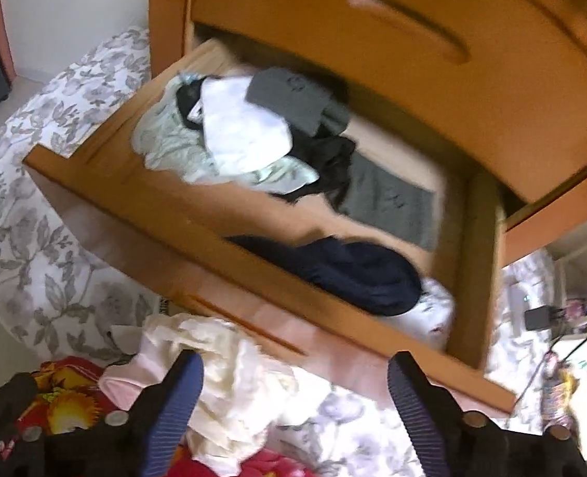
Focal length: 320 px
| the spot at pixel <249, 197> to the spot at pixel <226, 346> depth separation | 5.1 centimetres |
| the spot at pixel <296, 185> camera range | 28.0 centimetres |
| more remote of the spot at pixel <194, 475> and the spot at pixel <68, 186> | the spot at pixel <194, 475> |
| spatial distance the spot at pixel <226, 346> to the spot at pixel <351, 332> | 11.8 centimetres |
